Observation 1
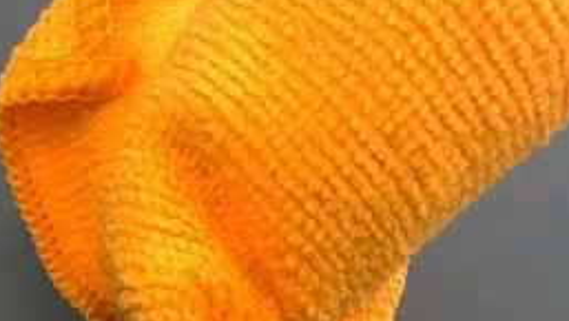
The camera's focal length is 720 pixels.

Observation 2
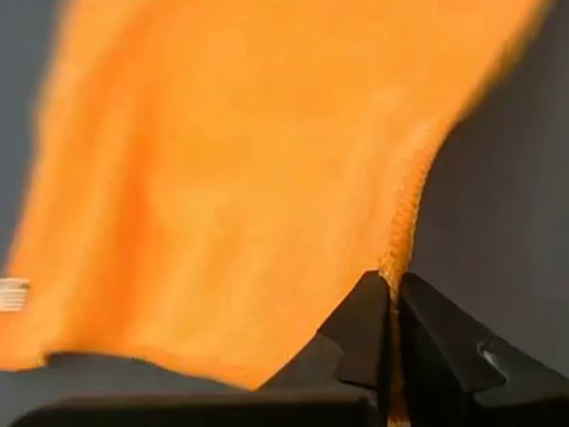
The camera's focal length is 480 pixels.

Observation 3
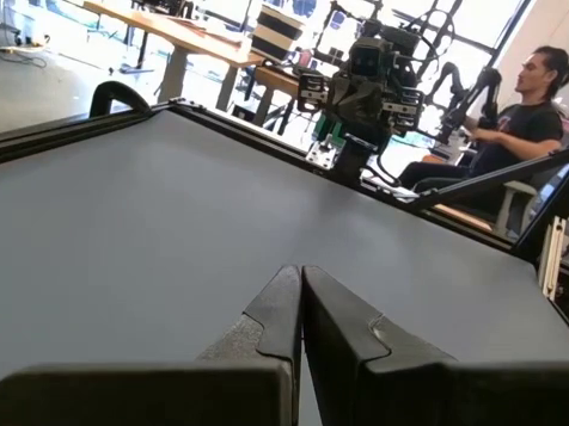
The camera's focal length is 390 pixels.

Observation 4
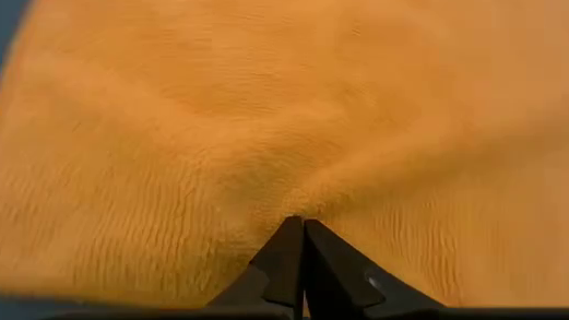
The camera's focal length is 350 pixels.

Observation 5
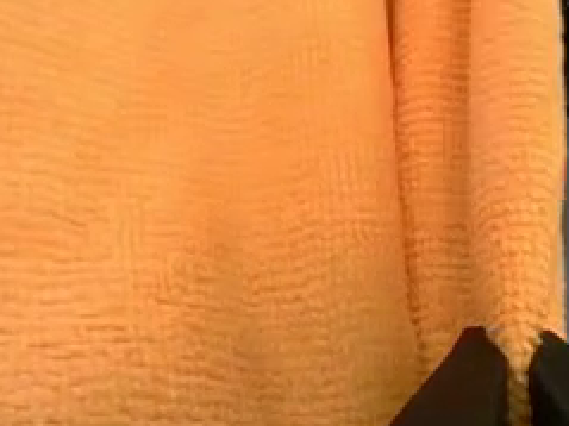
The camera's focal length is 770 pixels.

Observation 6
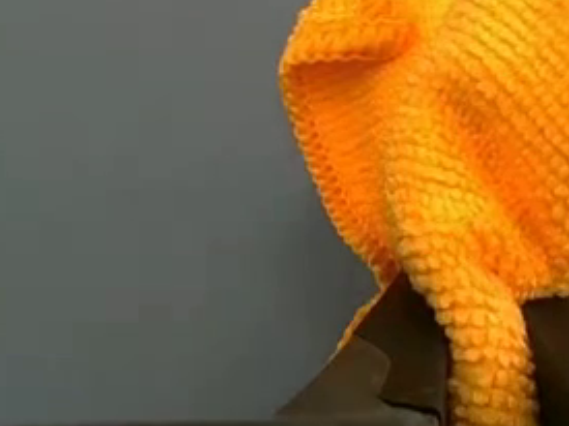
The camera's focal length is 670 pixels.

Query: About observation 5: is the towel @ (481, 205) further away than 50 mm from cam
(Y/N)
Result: Y
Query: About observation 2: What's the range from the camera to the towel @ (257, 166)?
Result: 248 mm
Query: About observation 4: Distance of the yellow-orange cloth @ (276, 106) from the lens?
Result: 124 mm
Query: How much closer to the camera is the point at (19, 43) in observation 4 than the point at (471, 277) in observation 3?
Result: 475 mm
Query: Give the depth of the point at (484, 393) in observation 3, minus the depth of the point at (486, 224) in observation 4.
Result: -93 mm
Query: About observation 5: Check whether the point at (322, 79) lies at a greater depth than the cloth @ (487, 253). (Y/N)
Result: Y
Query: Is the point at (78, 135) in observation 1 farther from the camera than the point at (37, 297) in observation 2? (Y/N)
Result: N
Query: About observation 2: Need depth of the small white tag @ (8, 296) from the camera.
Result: 319 mm
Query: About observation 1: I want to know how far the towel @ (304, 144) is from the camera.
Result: 84 mm
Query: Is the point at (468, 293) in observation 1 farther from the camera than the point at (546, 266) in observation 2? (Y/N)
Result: N
